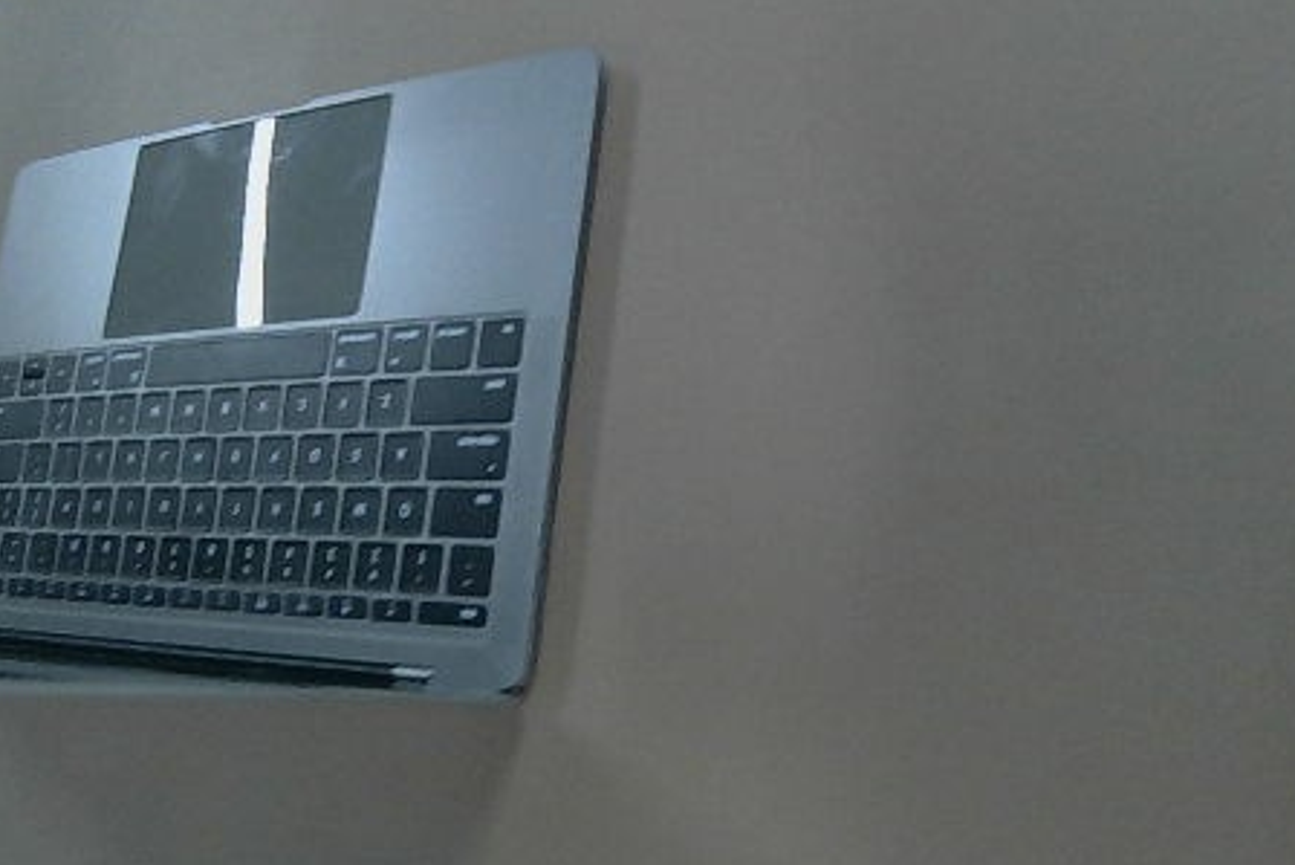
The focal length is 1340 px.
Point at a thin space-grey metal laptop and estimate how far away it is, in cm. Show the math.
Pixel: (261, 455)
Opposite edges: (229, 676), (298, 104)
Size in pixels = √((298 − 229)² + (676 − 104)²) = 576 px
Actual size ≈ 21.4 cm
Distance = focal length × actual size / size in pixels = 1340 × 21.4 / 576 = 49.8 cm
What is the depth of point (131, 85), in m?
0.58
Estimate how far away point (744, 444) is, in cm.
38.2
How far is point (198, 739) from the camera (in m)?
0.47
